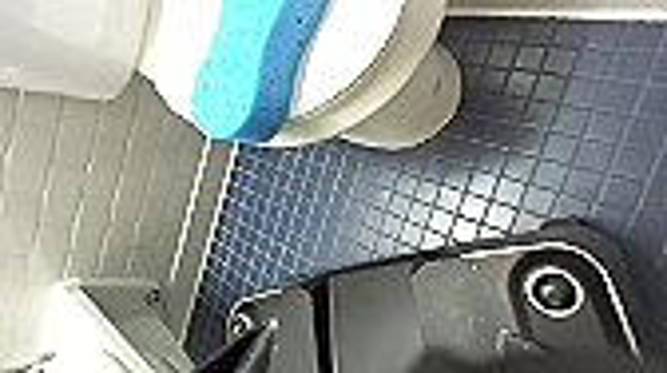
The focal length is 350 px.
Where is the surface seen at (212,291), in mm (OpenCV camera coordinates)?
(-363, 332, 1124)

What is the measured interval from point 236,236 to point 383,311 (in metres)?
0.62

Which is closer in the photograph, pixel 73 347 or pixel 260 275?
pixel 73 347

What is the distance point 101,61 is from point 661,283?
0.99 meters

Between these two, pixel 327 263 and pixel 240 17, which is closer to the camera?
pixel 240 17

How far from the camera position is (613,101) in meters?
0.60

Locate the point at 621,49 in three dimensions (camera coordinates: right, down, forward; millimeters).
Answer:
(517, -244, 597)

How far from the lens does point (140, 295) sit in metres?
1.03

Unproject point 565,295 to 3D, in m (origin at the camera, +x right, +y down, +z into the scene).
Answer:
(0.290, 0.127, 0.413)

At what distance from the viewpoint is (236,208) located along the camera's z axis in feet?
3.58

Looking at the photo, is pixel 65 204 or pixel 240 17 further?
pixel 65 204

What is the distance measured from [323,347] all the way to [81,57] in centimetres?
64.1

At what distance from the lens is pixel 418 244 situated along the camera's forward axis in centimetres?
76.6

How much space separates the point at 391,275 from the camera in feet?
1.96

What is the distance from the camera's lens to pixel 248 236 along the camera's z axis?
1.05m

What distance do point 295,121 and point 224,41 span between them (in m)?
0.12

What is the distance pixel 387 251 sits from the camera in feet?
2.65

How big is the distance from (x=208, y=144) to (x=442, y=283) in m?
0.79

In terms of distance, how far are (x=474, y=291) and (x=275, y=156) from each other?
68.1 centimetres

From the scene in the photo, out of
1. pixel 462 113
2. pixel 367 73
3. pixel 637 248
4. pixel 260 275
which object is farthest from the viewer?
pixel 260 275

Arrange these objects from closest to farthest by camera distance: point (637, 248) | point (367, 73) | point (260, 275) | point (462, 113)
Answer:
point (367, 73), point (637, 248), point (462, 113), point (260, 275)

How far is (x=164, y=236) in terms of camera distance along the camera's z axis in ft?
3.35

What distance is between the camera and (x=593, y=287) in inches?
16.01
